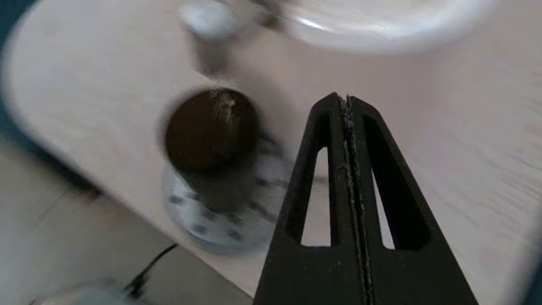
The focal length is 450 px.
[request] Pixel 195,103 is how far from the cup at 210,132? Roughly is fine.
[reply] 3 cm.
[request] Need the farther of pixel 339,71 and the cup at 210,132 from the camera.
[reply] Pixel 339,71.
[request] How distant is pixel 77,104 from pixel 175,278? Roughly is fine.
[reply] 74 cm.
